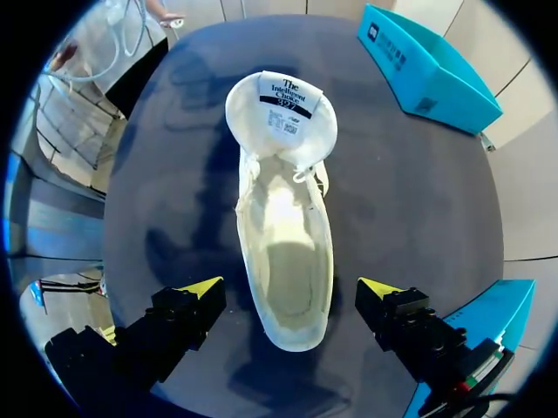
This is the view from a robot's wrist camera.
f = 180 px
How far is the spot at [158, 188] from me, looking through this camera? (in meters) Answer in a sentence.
I'd say 0.248 m.
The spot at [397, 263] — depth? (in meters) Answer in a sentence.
That's 0.229 m.
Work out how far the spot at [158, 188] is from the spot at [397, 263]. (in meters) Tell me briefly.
Somewhere around 0.395 m.
